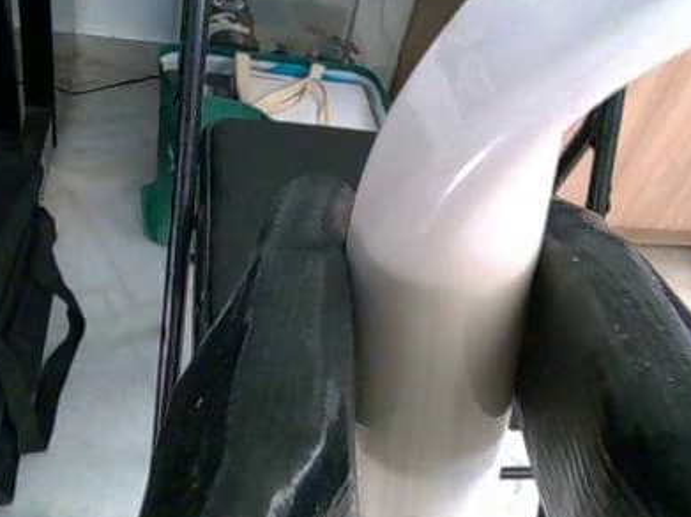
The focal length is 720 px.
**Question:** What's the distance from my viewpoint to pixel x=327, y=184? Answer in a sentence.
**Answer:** In camera coordinates, pixel x=327, y=184 has a depth of 85 millimetres.

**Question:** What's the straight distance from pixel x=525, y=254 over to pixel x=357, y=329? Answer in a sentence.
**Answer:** The actual distance between pixel x=525, y=254 and pixel x=357, y=329 is close to 20 millimetres.

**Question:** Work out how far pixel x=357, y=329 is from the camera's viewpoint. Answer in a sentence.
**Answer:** Pixel x=357, y=329 sits 79 millimetres from the camera.

